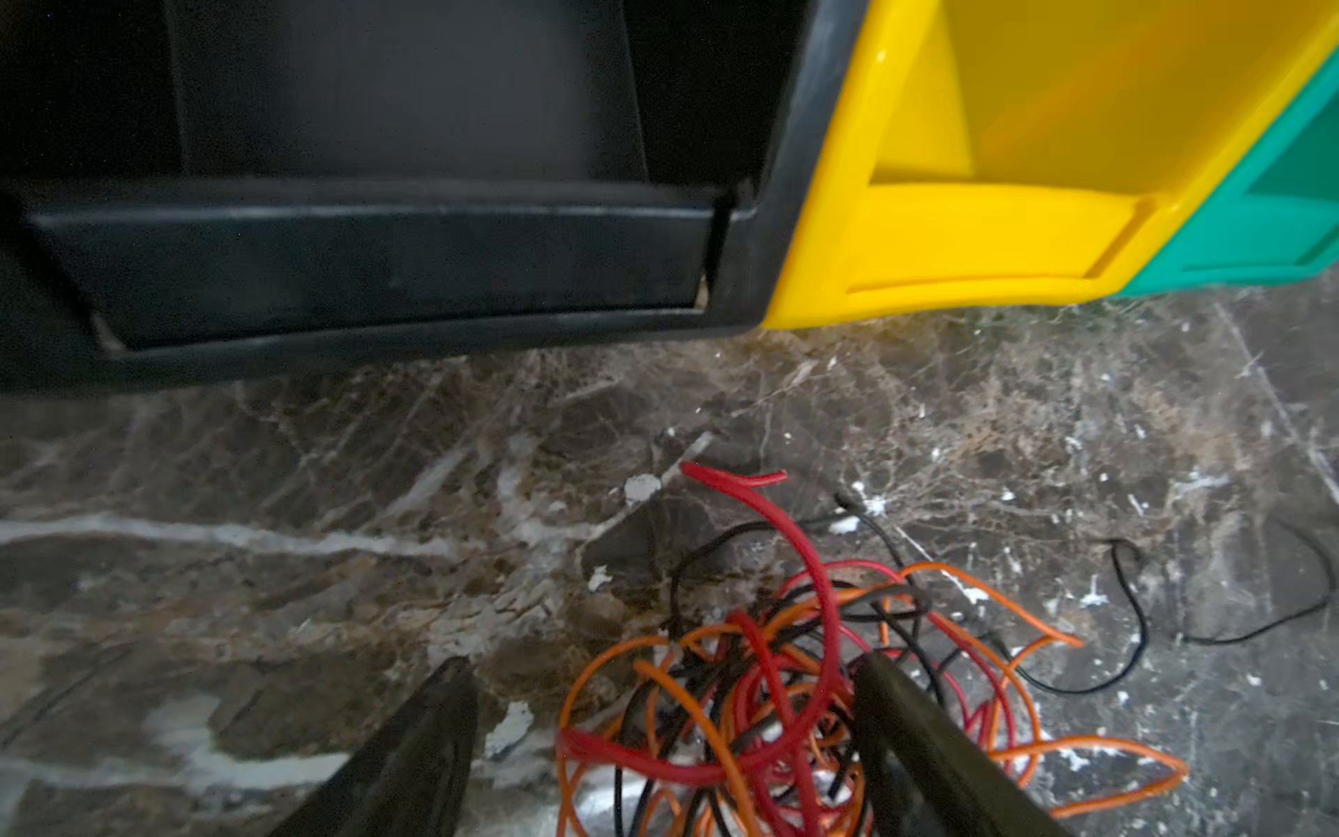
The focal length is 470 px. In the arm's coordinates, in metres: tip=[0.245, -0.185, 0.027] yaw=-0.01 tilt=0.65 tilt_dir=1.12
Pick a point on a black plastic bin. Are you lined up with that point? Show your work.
Black plastic bin: at (616, 201)
Where the gripper would land if it went straight down: (629, 648)
Offset right in the image: about -0.015 m
Offset up in the image: about 0.082 m
Image right, in the arm's axes = (cos(yaw), sin(yaw)) = (cos(-0.01), sin(-0.01)) = (1.000, -0.010)
Image up, in the arm's axes = (-sin(yaw), cos(yaw)) = (0.010, 1.000)
Move = offset right * image right + offset up * image up = -0.015 * (1.000, -0.010) + 0.082 * (0.010, 1.000) = (-0.014, 0.082) m
Goal = tip + move = (0.245, -0.185) + (-0.014, 0.082) = (0.231, -0.103) m
Length of the move = sqrt((-0.014)^2 + 0.082^2) = 0.083 m
Lined up (within 0.02 m)? 0.083 >= 0.02, so no
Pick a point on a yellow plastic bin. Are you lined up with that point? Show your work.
Yellow plastic bin: at (1039, 132)
Where the gripper would land if it went straight down: (629, 648)
Offset right in the image: about 0.123 m
Offset up in the image: about 0.139 m
Image right, in the arm's axes = (cos(yaw), sin(yaw)) = (cos(-0.01), sin(-0.01)) = (1.000, -0.010)
Image up, in the arm's axes = (-sin(yaw), cos(yaw)) = (0.010, 1.000)
Move = offset right * image right + offset up * image up = 0.123 * (1.000, -0.010) + 0.139 * (0.010, 1.000) = (0.124, 0.138) m
Goal = tip + move = (0.245, -0.185) + (0.124, 0.138) = (0.369, -0.047) m
Length of the move = sqrt(0.124^2 + 0.138^2) = 0.186 m
Lined up (within 0.02 m)? 0.186 >= 0.02, so no
